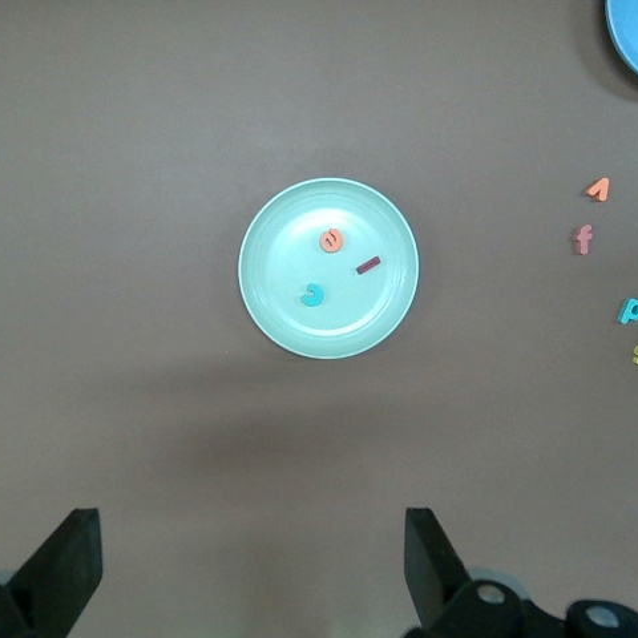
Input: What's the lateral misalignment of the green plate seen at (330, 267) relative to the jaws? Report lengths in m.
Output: right 0.058 m
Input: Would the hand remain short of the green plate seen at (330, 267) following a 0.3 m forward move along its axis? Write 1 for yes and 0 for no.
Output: 1
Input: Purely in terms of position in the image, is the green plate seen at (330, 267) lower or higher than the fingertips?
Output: higher
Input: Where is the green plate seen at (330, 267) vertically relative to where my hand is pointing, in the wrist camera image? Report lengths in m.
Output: up 0.089 m
